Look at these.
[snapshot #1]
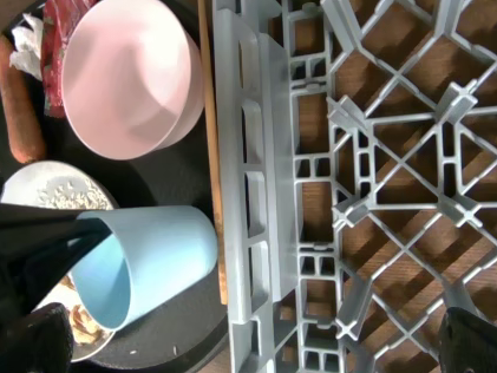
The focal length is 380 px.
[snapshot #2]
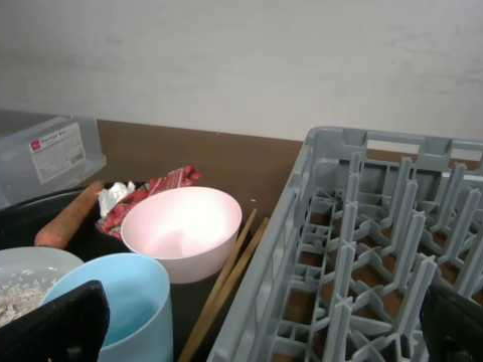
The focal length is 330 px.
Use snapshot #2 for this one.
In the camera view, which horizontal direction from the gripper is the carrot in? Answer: left
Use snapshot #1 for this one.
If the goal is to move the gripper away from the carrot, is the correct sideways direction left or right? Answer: right
